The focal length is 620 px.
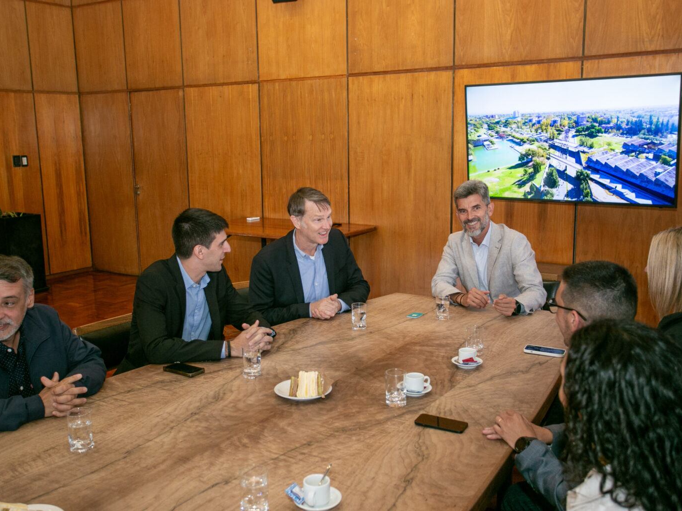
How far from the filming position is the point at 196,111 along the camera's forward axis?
7.65 m

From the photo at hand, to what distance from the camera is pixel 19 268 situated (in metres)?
2.41

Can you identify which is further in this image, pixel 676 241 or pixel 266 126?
pixel 266 126

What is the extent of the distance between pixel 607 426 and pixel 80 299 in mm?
7138

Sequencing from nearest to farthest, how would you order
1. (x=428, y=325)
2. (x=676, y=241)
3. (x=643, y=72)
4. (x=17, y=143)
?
(x=676, y=241)
(x=428, y=325)
(x=643, y=72)
(x=17, y=143)

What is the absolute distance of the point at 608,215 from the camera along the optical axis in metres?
5.18

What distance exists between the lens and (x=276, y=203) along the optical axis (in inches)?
283

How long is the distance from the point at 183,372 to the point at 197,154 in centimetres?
562

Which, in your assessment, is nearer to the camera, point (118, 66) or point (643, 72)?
point (643, 72)

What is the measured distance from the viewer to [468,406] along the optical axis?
2197 millimetres

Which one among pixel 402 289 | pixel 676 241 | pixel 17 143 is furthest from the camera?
pixel 17 143

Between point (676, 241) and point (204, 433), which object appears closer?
point (204, 433)

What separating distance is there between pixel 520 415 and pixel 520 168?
12.3ft

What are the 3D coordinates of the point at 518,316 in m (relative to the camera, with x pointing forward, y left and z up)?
(3.37, -0.97, -0.33)

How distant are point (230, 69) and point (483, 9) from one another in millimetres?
3129

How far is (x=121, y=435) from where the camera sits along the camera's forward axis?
1990 millimetres

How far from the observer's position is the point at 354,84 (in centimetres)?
640

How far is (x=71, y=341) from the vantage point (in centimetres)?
257

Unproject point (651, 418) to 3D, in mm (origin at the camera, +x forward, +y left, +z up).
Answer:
(1331, -667, -351)

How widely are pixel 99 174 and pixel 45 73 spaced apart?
148 centimetres

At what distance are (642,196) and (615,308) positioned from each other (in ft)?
10.1

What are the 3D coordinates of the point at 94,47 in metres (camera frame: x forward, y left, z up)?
(8.43, 3.38, 2.86)

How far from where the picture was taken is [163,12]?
7.70m
